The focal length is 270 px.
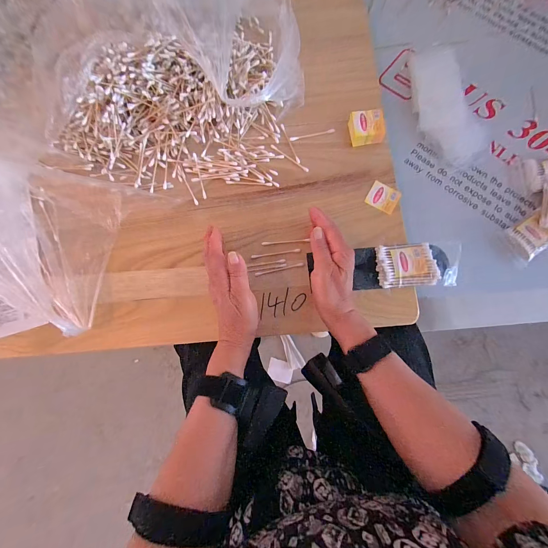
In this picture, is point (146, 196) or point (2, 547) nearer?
point (146, 196)

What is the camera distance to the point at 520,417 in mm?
825

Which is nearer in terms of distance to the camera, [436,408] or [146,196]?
[436,408]

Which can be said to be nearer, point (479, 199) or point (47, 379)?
point (479, 199)

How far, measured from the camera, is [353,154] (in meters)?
0.416

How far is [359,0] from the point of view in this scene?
18.09 inches

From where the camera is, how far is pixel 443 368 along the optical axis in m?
0.869

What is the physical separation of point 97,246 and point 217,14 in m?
0.435

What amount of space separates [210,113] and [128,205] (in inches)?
7.17

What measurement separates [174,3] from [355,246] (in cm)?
46.9

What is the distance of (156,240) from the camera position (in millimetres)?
407

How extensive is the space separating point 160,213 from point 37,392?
937 millimetres

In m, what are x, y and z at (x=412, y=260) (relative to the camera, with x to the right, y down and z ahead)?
(0.192, -0.018, 0.374)

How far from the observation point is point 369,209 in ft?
1.307

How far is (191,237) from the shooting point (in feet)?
1.335

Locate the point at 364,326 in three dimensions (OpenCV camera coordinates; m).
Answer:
(0.101, 0.058, 0.301)

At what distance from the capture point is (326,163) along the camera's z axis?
41.5 cm

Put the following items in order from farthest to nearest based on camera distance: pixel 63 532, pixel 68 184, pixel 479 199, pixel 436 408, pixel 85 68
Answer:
pixel 63 532 → pixel 479 199 → pixel 68 184 → pixel 85 68 → pixel 436 408

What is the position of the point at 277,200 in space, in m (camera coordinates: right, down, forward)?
(0.006, -0.112, 0.410)

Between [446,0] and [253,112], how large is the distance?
44.4cm

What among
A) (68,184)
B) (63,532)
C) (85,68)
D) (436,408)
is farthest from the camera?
(63,532)

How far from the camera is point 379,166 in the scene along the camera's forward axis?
1.343 feet

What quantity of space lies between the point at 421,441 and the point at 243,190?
1.224ft
